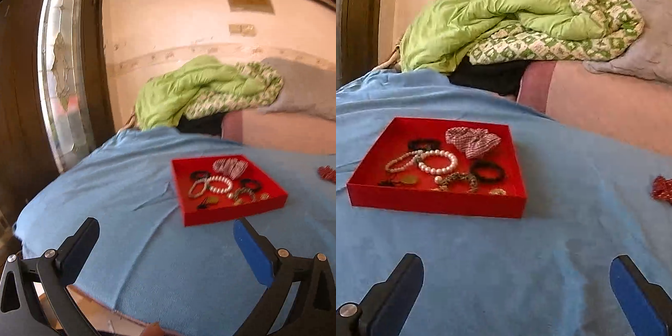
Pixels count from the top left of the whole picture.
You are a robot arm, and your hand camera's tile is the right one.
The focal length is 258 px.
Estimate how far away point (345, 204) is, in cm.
29.0
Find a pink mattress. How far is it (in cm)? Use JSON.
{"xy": [639, 115], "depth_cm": 64.7}
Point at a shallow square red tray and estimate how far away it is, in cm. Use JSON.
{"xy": [438, 201], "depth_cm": 30.6}
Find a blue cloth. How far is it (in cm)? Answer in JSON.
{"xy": [521, 295], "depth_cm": 23.6}
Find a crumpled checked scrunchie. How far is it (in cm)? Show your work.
Position in the image: (472, 141)
Edges: (446, 141), (497, 145)
Span in the image = sqrt((497 - 446)^2 + (145 - 141)^2) = 51 px
True span ≈ 9.1 cm
Depth = focal length * true span / span in the image = 258 * 9.1 / 51 = 46.0 cm
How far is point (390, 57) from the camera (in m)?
0.824
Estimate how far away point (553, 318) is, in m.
0.216
